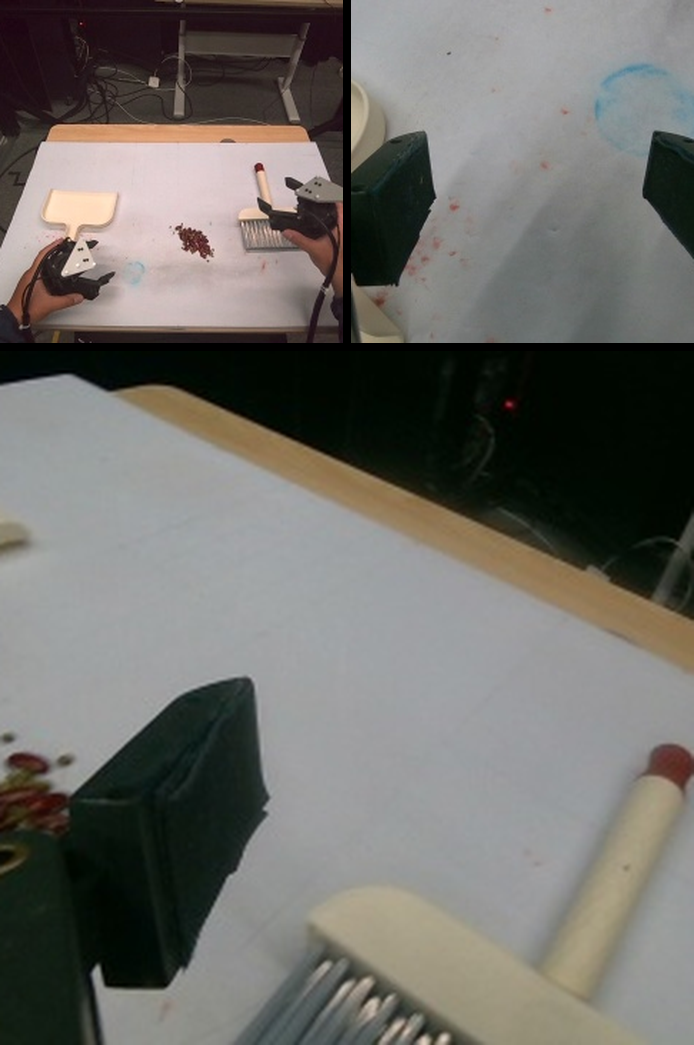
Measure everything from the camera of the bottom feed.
1. delta depth the spot at (351, 450) vs the spot at (163, 661)?
around 127.3 centimetres
2. Of the spot at (426, 1000) and the spot at (90, 496), which has the smaller depth?
the spot at (426, 1000)
3. How far are the spot at (59, 398) and the brush at (499, 959) from each other?
around 57.5 centimetres
4. distance camera the brush at (499, 959)
around 20.2 centimetres
5. Could you estimate how far the spot at (357, 705) is from the camera?
around 31.5 centimetres
